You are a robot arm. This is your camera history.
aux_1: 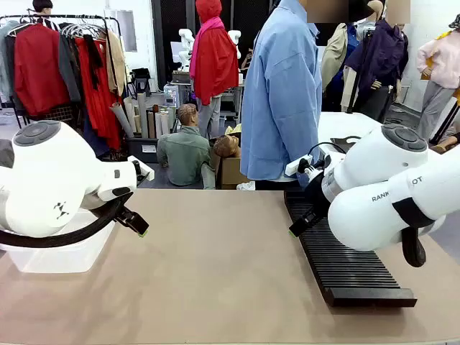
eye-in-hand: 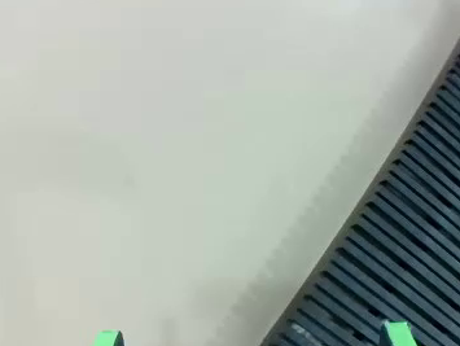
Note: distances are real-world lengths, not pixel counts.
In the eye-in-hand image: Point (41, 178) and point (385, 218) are 0.196 meters apart.
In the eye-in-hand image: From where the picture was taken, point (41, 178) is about 0.255 meters away.
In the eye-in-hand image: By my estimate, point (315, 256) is 0.264 meters from the camera.
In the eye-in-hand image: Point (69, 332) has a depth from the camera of 0.240 meters.
